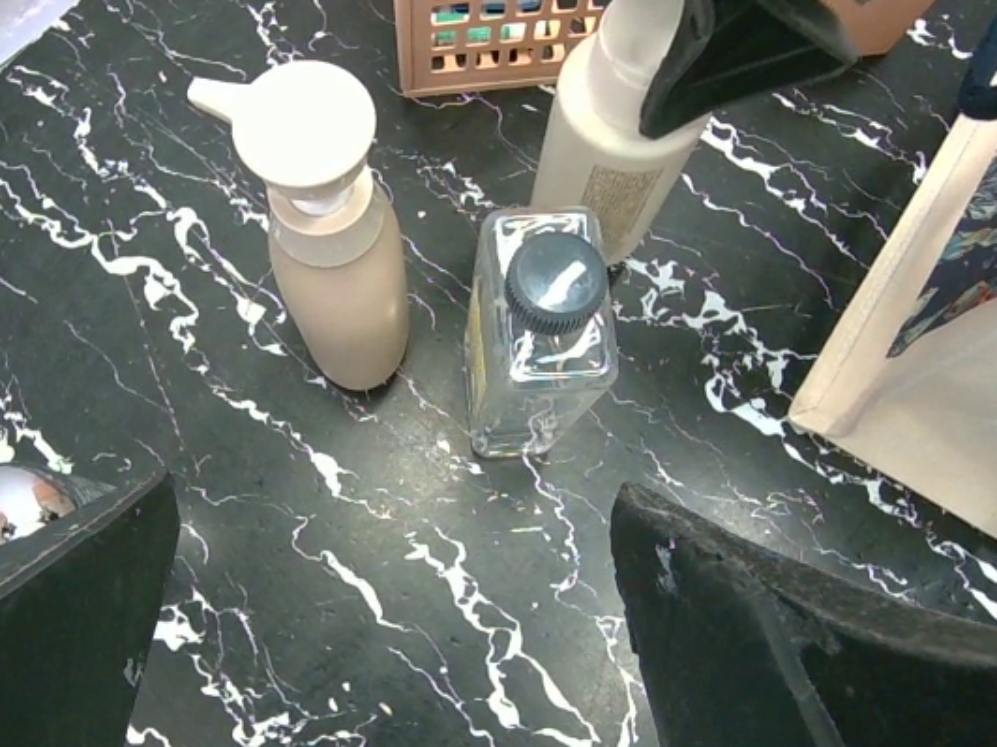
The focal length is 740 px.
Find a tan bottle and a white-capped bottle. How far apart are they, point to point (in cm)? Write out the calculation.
Tan bottle: at (302, 122), depth ≈ 24.4 cm
White-capped bottle: at (619, 173), depth ≈ 32.9 cm
Offset across the image ≈ 13.2 cm
Depth offset = 32.9 - 24.4 = 8.5 cm
Straight-line distance = √(offset across the image² + depth offset²) = √(13.2² + 8.5²) = 15.7 cm
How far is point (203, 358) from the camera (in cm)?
44.4
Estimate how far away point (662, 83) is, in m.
0.274
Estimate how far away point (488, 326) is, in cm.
28.4
